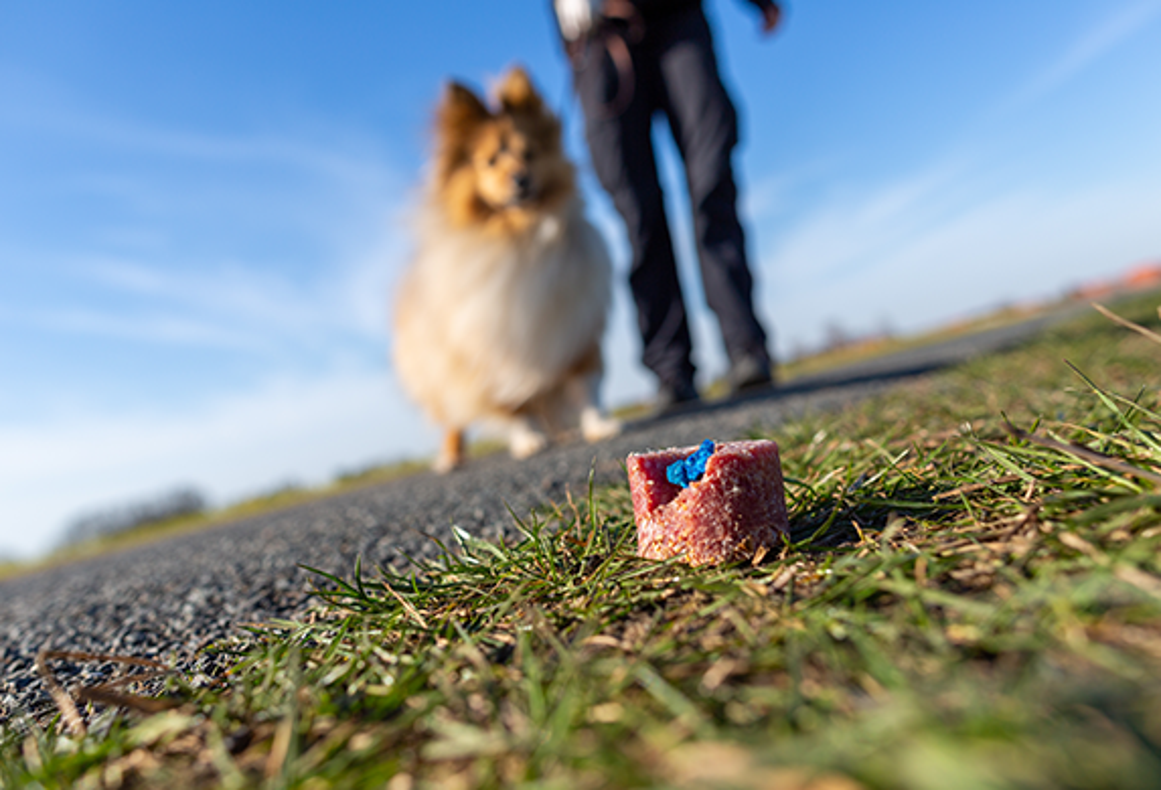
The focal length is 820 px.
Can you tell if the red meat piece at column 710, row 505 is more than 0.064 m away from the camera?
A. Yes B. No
A.

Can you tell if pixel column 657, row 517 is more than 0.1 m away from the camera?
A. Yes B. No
A.

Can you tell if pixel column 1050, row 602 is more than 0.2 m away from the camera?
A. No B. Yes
A.

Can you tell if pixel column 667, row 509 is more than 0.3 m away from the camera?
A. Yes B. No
B.

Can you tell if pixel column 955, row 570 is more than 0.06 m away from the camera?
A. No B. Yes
B.

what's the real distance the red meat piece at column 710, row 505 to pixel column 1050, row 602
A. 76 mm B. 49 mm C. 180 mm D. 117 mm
B.

